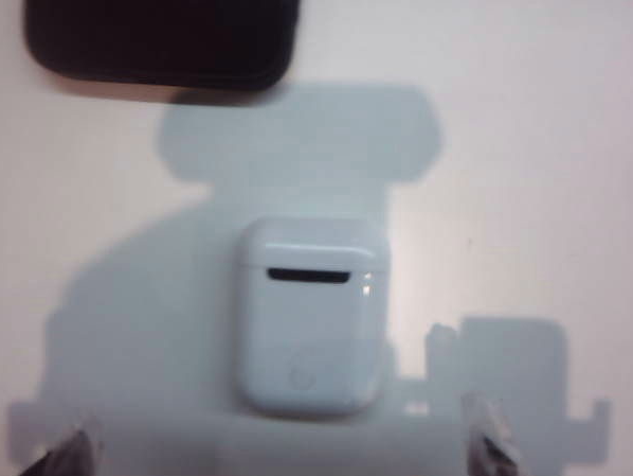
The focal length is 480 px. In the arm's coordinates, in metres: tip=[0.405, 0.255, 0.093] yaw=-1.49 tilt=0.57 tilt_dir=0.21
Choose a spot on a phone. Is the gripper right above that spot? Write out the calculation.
Phone: pixel (233, 45)
Spot straight below the gripper: (299, 396)
Offset right in the picture ≈ -0.021 m
Offset up in the picture ≈ 0.097 m
Picture right, in the arm's axes = (cos(yaw), sin(yaw)) = (cos(-1.49), sin(-1.49)) = (0.081, -0.997)
Picture up, in the arm's axes = (-sin(yaw), cos(yaw)) = (0.997, 0.081)
Move = offset right · picture right + offset up · picture up = -0.021 · (0.081, -0.997) + 0.097 · (0.997, 0.081) = (0.095, 0.029) m
Target = tip + move = (0.405, 0.255) + (0.095, 0.029) = (0.500, 0.284) m
Length of the move = √(0.095² + 0.029²) = 0.099 m
Lined up (within 0.02 m)? 0.099 ≥ 0.02, so no
